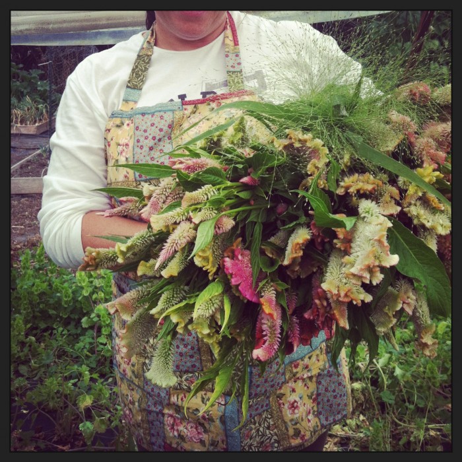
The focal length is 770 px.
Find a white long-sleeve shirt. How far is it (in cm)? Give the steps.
Position in the image: (167, 80)
Opposite edges: (43, 177), (310, 27)
Size in pixels = sqrt((310 - 43)^2 + (177 - 27)^2) = 306 px
Physical size ≈ 57.0 cm
Distance = focal length * physical size / size in pixels = 770 * 57.0 / 306 = 143.4 cm
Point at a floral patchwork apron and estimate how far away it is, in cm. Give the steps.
Position in the image: (270, 393)
Opposite edges: (141, 46), (247, 449)
Size in pixels = sqrt((247 - 141)^2 + (449 - 46)^2) = 417 px
Physical size ≈ 76.0 cm
Distance = focal length * physical size / size in pixels = 770 * 76.0 / 417 = 140.3 cm
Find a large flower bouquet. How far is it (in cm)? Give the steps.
Position in the image: (291, 232)
Opposite edges: (111, 311), (449, 161)
Size in pixels = sqrt((449 - 111)^2 + (311 - 161)^2) = 370 px
Physical size ≈ 50.6 cm
Distance = focal length * physical size / size in pixels = 770 * 50.6 / 370 = 105.3 cm
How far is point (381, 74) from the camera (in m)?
1.15
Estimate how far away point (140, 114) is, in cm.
143.1
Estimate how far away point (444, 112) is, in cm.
113.6
